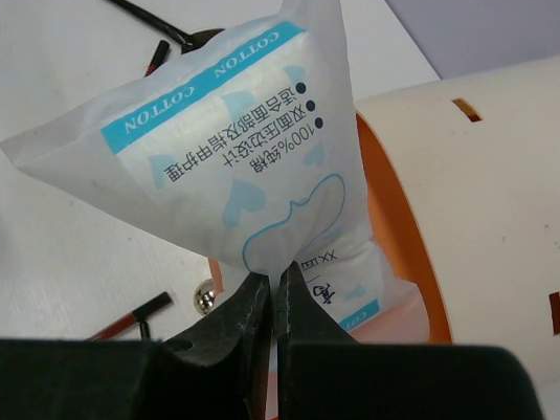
From where the picture was taken, point <269, 248> is about 12.6 centimeters away.
Point <2, 23> sits deeper in the scene than point <502, 192>, by 32.5 centimeters.
From the lens, point <89, 102> is about 11.8 centimeters away.
In camera coordinates, point <483, 133> has a depth of 21.3 centimeters.
